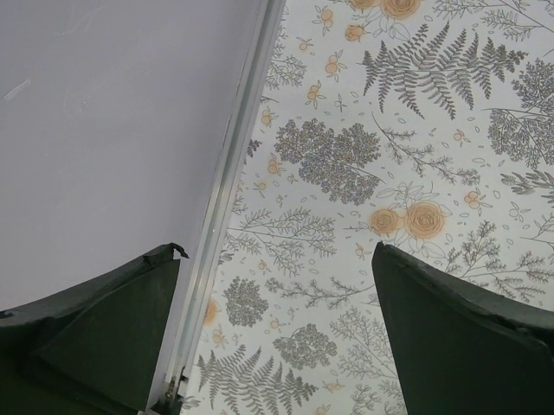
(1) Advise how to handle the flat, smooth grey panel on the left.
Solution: Hold it by its edges and avoid scratching its face
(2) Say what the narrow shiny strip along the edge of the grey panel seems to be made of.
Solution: Metal, by the look of it
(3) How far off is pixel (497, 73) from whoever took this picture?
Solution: About 0.336 metres.
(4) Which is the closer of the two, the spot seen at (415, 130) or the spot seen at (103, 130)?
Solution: The spot seen at (103, 130), I think.
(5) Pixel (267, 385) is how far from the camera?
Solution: 0.414 metres from the camera.
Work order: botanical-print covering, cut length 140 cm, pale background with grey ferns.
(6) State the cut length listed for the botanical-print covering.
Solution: 140 cm
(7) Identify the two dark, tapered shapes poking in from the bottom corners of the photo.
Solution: They appear to be the fingers of the gripper.
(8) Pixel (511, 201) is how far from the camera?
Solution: Estimated at 0.336 metres.
